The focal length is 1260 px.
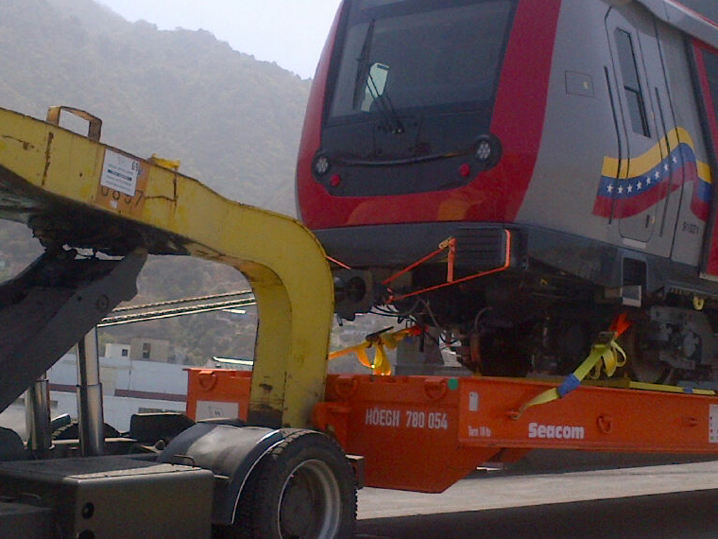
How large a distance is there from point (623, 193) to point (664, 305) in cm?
135

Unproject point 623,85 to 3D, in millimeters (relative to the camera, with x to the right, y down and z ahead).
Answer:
(1751, -1213, 8283)

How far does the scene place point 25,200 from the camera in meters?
6.16

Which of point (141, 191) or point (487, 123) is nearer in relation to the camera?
point (141, 191)

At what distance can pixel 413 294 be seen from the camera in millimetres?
8339

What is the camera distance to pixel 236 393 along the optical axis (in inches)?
337

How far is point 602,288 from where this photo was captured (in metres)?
8.28

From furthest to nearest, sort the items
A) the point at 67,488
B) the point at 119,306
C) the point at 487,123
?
the point at 487,123 > the point at 119,306 > the point at 67,488

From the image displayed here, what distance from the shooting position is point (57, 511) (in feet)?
18.2

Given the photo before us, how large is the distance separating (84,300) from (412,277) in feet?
8.60

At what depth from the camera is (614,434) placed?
8.44 m

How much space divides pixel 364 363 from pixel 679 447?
2403 mm

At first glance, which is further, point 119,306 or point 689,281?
point 689,281

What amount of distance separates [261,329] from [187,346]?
142 feet

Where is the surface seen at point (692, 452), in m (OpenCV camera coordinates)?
(2.42, 1.33, 9.08)

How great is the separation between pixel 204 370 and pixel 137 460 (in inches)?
97.9

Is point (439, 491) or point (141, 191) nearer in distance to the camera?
point (141, 191)

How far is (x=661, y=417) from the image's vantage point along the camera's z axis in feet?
28.9

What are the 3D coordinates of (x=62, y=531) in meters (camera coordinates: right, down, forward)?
(-1.30, 1.15, 5.52)

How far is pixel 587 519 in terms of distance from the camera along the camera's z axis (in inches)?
423

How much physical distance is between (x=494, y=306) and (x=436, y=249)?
91cm

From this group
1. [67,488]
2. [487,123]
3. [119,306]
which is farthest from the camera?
[487,123]

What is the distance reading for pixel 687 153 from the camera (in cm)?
885
